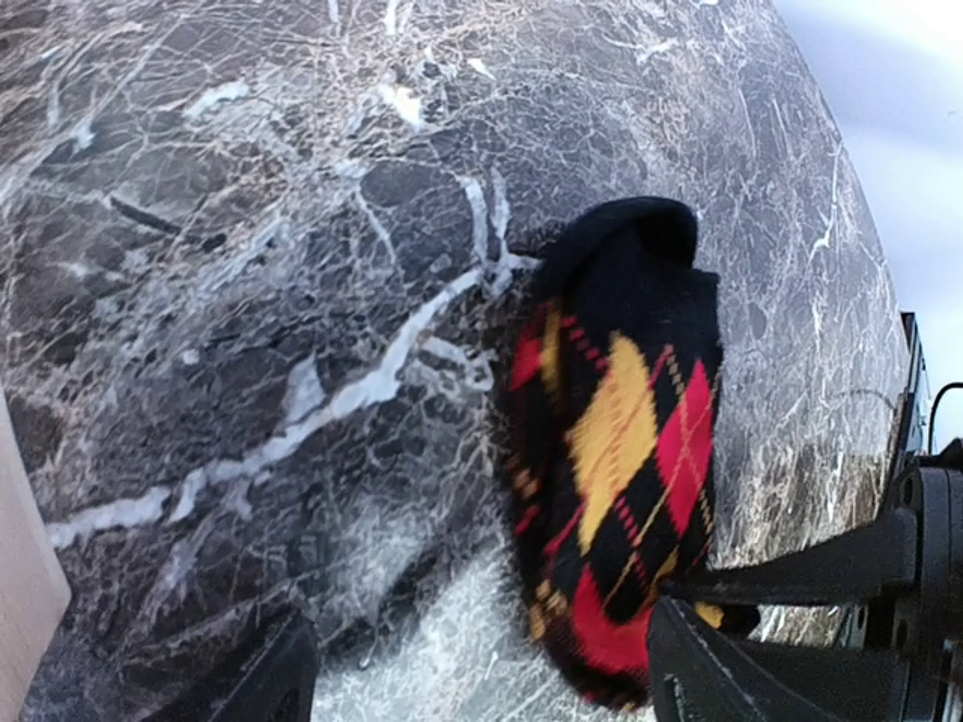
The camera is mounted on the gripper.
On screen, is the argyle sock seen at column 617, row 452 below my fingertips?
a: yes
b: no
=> b
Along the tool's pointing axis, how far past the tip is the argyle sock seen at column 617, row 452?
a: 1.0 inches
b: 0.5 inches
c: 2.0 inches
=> c
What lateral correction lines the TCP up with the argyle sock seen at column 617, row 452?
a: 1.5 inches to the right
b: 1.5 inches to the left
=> a
